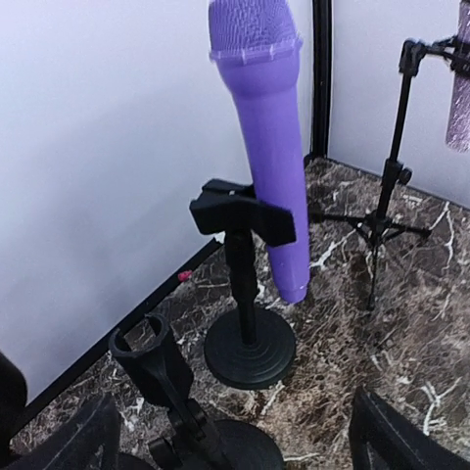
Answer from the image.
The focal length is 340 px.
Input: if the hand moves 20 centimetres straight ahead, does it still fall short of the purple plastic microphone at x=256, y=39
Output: No.
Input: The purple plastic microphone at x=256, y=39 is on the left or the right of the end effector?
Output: That's right.
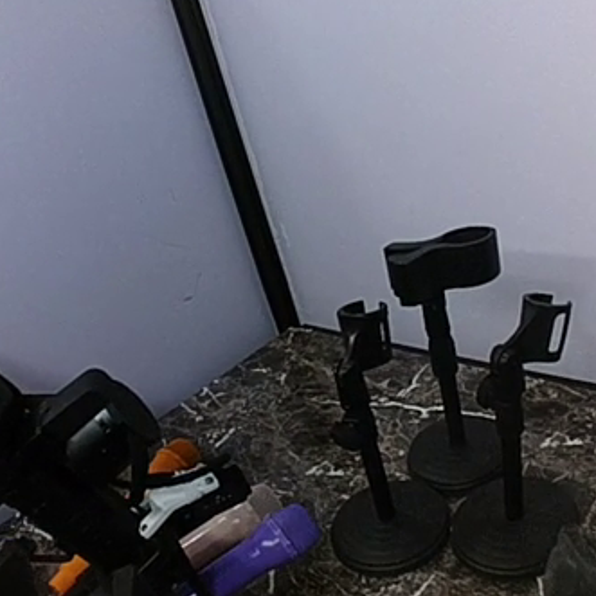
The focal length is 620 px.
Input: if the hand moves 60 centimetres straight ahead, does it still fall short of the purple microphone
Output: No.
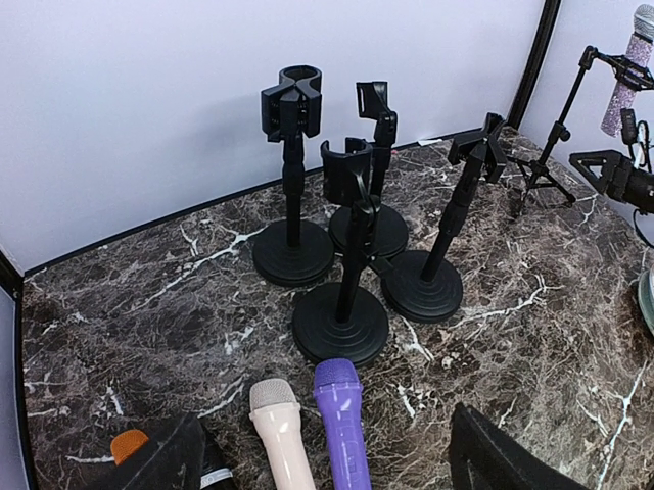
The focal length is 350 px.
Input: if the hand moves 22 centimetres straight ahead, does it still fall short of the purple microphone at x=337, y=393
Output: No.
